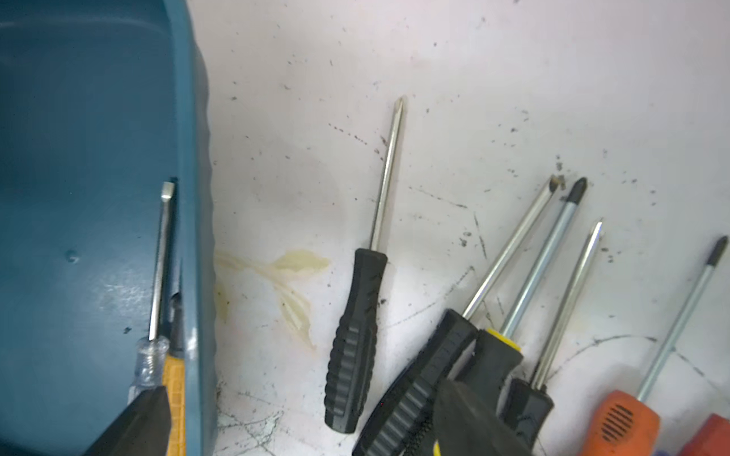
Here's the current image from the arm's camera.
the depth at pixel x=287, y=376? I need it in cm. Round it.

Around 19cm

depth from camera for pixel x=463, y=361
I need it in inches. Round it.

Around 7in

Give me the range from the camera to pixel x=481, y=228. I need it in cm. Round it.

Around 19cm

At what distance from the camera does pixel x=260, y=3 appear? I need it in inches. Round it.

Around 8in

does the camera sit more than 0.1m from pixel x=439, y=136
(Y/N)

Y

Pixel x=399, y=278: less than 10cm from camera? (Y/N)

N

